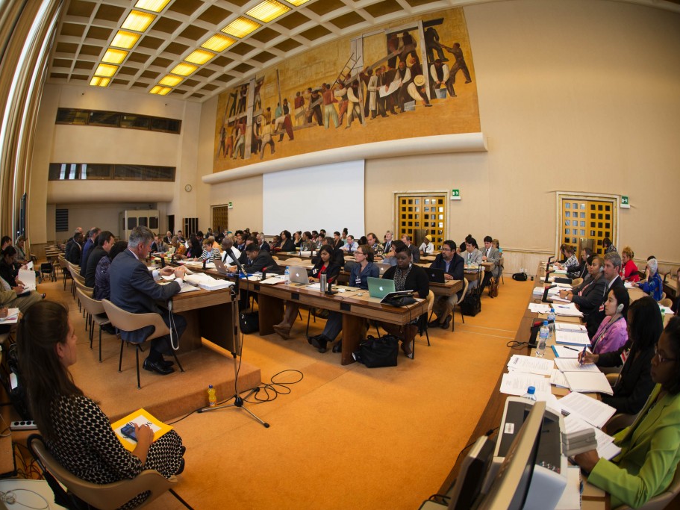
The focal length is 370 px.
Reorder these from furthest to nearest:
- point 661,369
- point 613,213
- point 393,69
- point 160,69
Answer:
point 160,69, point 393,69, point 613,213, point 661,369

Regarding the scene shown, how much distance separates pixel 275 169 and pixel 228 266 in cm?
966

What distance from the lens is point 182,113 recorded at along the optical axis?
63.2 feet

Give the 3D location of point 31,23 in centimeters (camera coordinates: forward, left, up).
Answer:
(547, 463, 347)

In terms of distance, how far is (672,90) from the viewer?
919cm

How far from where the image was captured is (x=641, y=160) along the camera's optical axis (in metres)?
9.50

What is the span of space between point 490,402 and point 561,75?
1084 cm

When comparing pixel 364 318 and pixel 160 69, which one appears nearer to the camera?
pixel 364 318

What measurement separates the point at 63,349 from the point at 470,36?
1226 cm

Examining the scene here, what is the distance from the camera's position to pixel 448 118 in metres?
11.1

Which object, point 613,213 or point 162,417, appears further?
point 613,213

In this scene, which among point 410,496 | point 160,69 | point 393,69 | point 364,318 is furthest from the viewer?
point 160,69

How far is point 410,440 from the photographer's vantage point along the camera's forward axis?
10.0ft

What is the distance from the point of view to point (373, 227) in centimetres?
1315

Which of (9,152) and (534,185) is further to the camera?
(534,185)

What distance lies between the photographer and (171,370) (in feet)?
12.6

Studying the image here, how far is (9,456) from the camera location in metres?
2.27

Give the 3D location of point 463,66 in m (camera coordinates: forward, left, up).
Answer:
(10.81, -3.57, 5.46)

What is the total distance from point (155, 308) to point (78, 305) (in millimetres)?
5487

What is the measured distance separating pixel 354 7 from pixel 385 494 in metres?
12.1

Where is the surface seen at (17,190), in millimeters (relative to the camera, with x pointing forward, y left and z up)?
(10937, 9702, 1928)

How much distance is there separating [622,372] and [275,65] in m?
15.9

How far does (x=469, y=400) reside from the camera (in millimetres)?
3734
